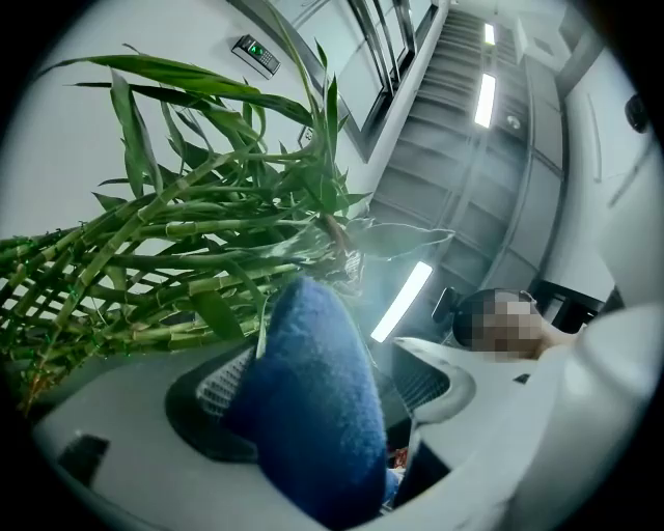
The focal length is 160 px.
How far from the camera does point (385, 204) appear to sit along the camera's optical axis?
2123 mm

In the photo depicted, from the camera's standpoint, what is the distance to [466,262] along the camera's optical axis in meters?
1.726

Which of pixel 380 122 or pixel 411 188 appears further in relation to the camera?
pixel 411 188

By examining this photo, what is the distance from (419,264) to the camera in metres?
1.761

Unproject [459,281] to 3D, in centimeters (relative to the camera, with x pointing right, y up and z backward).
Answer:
(175.6, -24.5, -179.2)

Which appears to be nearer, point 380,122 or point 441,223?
point 380,122

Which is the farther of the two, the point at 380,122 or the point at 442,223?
the point at 442,223

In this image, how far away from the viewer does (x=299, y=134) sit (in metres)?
0.686

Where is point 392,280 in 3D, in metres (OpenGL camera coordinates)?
(0.908, -0.247, -2.203)

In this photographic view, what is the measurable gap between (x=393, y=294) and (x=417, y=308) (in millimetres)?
417

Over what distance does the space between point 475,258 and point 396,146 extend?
76.86 inches

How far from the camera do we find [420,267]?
1.757 m

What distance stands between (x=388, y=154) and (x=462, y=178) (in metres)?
1.080

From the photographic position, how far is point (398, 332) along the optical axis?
2.231m

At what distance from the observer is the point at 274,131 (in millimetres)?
583

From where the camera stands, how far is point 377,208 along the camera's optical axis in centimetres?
218.2

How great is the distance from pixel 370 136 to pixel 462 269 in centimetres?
198.4

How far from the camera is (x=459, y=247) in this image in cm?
175.3

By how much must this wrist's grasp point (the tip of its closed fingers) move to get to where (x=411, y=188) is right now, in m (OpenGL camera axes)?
(1.121, 1.114, -1.825)

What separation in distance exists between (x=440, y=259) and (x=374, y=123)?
5.978 ft

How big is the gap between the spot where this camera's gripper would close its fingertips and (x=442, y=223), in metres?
2.310

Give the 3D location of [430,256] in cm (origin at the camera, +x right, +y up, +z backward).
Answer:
(135.5, 9.6, -193.4)

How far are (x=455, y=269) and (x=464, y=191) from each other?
1.051 m
